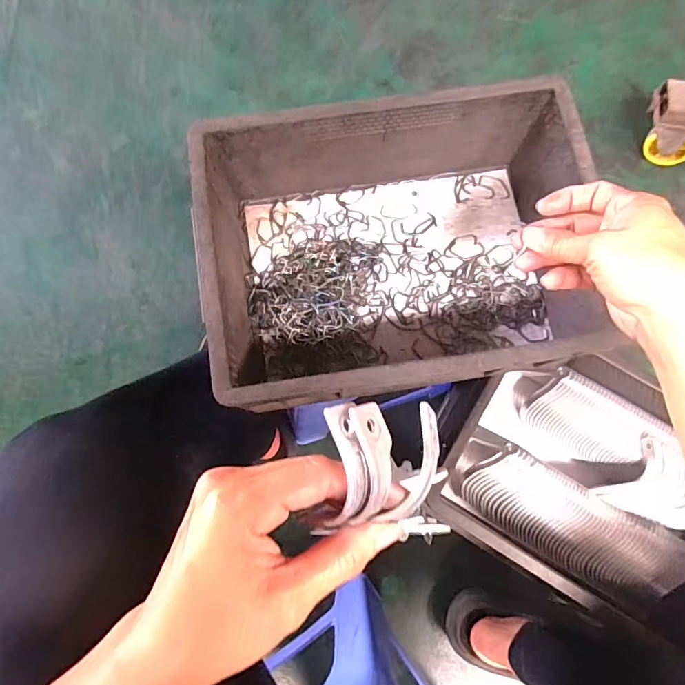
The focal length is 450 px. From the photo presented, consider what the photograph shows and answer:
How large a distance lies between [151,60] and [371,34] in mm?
411

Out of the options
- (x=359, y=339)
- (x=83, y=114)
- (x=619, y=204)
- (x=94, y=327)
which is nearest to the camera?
(x=619, y=204)

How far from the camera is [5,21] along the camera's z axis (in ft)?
2.740

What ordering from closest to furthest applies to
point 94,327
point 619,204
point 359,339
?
point 619,204
point 359,339
point 94,327

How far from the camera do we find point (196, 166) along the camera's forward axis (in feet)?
1.236

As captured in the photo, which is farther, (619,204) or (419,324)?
(419,324)

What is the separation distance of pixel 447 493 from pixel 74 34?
102.9cm

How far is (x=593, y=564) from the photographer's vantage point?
53.5cm

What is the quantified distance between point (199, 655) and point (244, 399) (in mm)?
190

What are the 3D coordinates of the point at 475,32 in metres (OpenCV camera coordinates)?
(0.255, -0.594, 0.868)

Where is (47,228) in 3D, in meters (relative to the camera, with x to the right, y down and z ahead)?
(-0.496, -0.192, 0.765)

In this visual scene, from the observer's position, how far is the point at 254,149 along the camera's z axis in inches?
16.27

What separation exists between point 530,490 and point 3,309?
0.831 metres

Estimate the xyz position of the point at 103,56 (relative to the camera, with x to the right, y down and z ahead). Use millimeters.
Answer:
(-437, -524, 830)

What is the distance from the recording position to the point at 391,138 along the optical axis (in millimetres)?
433

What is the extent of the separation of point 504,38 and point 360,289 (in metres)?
0.721

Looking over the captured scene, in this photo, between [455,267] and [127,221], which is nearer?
[455,267]

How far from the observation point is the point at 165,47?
2.739 ft

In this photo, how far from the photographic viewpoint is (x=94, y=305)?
0.731 meters

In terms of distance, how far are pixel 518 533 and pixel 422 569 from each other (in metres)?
0.180

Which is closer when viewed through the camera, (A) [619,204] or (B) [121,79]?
(A) [619,204]

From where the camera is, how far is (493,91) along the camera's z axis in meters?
0.405

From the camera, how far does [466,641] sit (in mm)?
603
